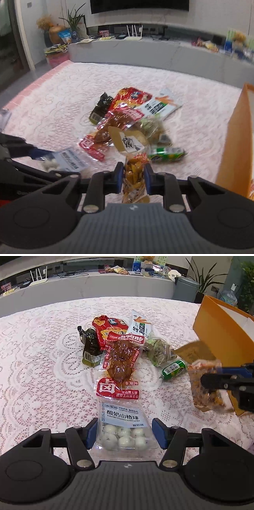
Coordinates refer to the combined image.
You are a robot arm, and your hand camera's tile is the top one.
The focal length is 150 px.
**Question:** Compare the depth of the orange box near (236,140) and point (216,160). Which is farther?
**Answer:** Point (216,160)

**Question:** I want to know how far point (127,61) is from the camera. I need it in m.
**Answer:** Roughly 1.587 m

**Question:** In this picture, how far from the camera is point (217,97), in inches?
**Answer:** Roughly 14.9 in

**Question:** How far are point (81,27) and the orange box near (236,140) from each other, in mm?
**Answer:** Roughly 2265 mm

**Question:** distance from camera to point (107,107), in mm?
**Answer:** Roughly 324 mm

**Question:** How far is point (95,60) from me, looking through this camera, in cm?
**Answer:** Roughly 175.6 cm

